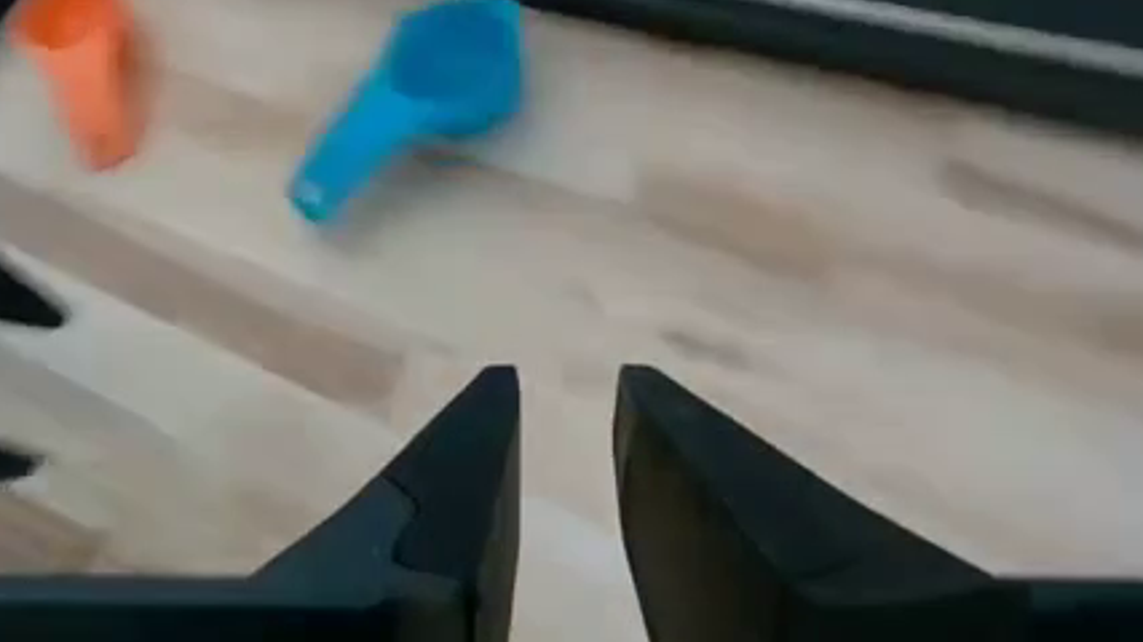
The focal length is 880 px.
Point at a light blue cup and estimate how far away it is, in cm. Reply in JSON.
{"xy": [443, 81], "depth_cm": 43.6}
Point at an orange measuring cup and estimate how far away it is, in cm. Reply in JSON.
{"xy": [76, 20], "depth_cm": 50.8}
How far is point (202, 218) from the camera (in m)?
0.45
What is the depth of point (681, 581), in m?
0.08
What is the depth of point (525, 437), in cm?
35.2
